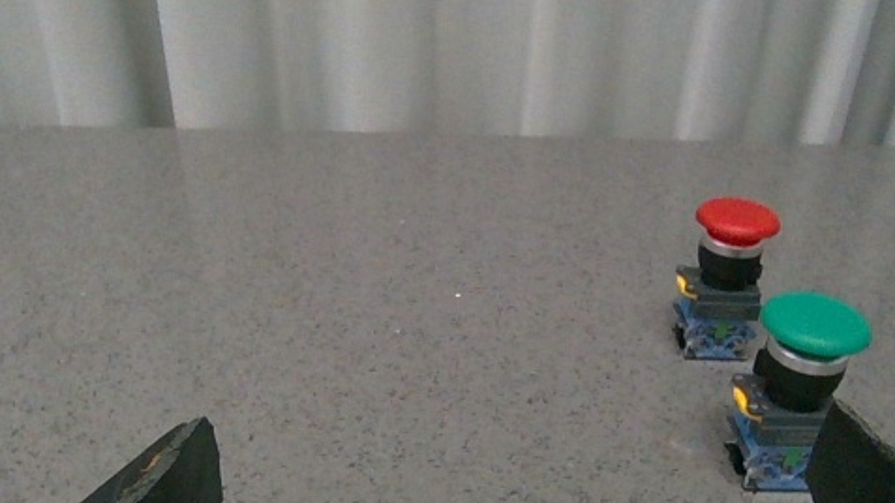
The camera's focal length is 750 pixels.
Is the gripper going to be short of the green-capped button seen at 817,325 even after moving 0.06 m in the direction it points? Return JSON.
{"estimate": true}
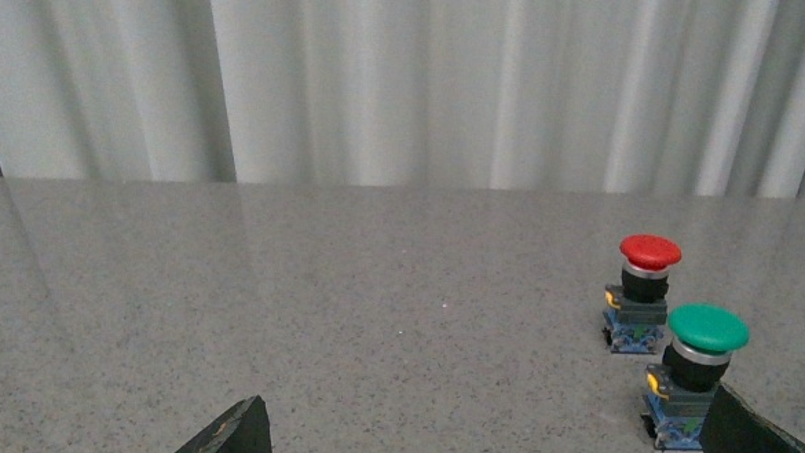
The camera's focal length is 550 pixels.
Is the gripper going to be short of the red-capped button seen at 650,252 even after moving 0.49 m in the direction it points? Return JSON.
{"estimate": false}
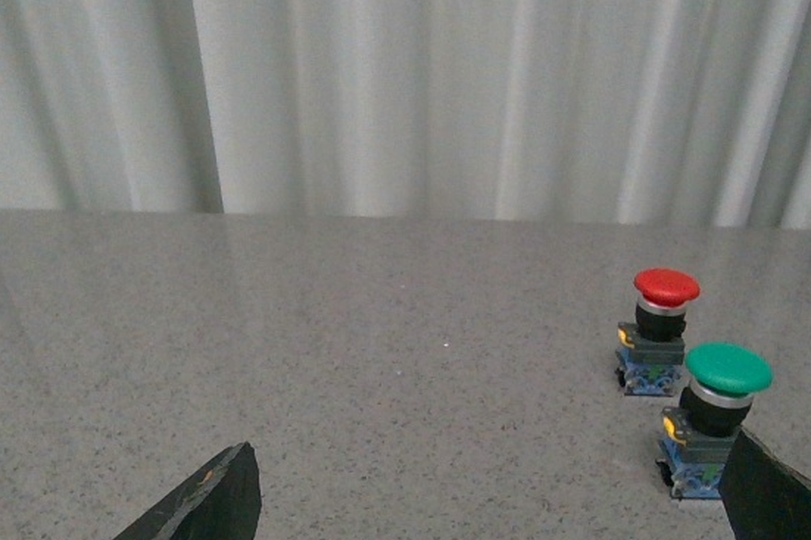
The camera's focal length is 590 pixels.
Is the gripper going to be short of the green-capped button seen at 727,368 even after moving 0.3 m in the direction it points? Return JSON.
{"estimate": false}
